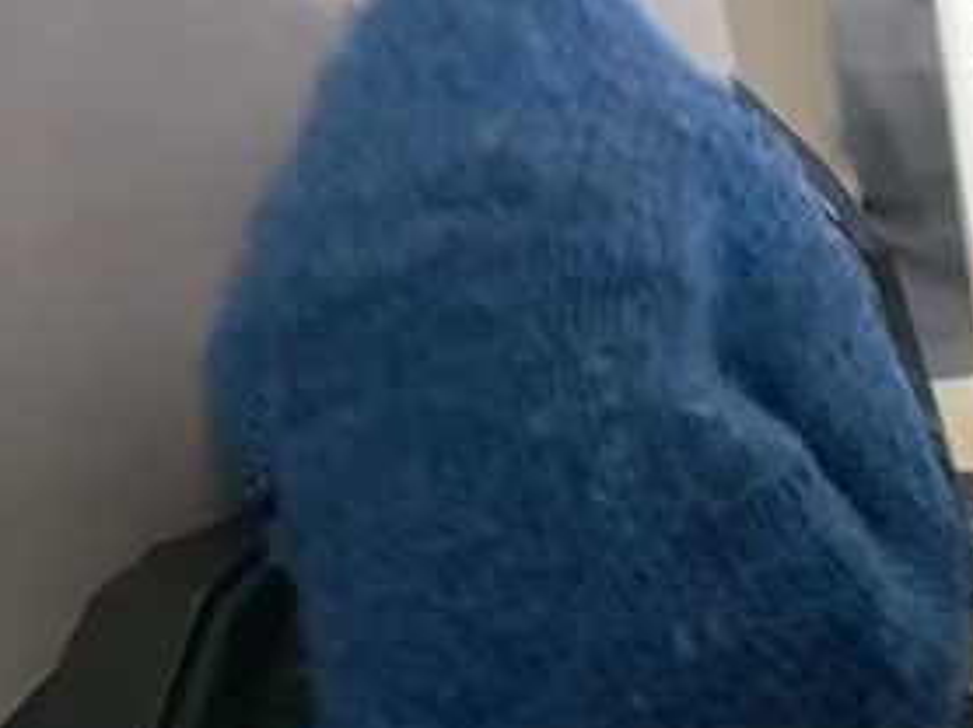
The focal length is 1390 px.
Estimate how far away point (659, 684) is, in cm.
8.0
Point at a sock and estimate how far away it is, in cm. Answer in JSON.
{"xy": [596, 617], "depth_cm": 7.9}
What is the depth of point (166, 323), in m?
0.089
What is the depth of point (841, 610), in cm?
8.0
